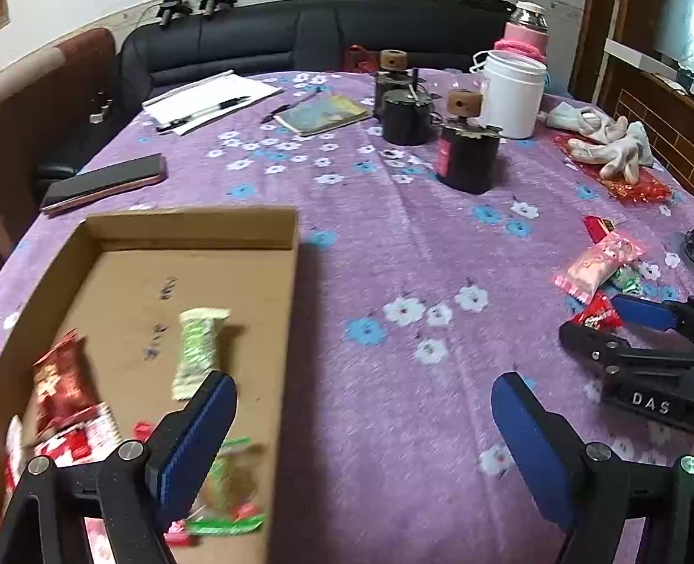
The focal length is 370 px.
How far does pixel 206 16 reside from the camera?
111.6cm

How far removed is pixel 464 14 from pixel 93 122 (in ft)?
5.141

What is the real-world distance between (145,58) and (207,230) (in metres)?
1.441

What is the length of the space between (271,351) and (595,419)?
0.684 ft

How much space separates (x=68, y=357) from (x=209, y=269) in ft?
0.414

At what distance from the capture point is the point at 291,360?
0.214 meters

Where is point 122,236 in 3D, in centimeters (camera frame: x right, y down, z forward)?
(-19.4, -3.8, 26.9)

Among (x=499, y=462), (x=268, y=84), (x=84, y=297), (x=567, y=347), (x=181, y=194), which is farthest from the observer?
(x=268, y=84)

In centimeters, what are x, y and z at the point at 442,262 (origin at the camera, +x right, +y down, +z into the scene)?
(7.2, -1.5, 26.8)

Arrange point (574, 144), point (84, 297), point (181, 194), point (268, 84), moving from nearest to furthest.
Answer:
point (84, 297) < point (181, 194) < point (574, 144) < point (268, 84)

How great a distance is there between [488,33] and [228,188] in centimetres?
141.8

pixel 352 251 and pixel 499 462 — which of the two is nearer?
pixel 499 462

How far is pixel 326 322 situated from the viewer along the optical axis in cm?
23.3

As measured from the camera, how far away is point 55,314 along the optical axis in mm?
221

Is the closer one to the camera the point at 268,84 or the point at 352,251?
the point at 352,251

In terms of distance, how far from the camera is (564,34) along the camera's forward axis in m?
1.257

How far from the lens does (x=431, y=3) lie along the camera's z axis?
112.6cm

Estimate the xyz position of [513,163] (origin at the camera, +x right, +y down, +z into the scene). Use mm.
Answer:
(178, -127, 345)

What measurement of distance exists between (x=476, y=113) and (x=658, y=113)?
1059 mm

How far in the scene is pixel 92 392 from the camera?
183mm

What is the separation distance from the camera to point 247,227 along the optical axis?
0.857 ft

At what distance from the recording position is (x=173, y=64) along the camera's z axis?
116.4 cm

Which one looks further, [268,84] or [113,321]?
[268,84]
